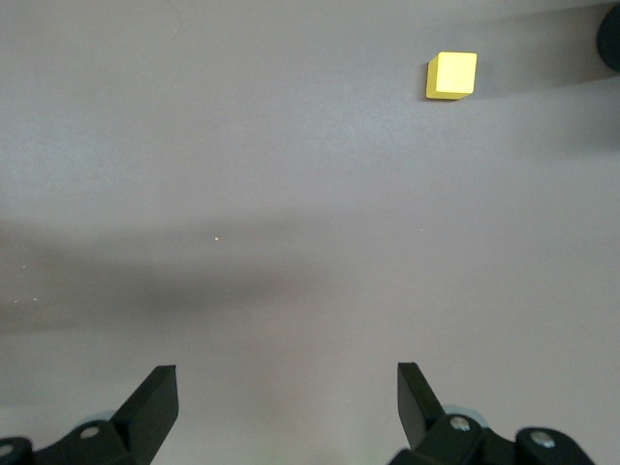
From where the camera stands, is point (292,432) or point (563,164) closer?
Point (563,164)
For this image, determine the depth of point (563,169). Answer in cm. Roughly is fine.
54cm
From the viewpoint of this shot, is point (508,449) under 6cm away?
No
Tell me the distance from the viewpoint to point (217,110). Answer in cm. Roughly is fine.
54cm
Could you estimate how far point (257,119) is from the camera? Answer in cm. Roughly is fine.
54cm
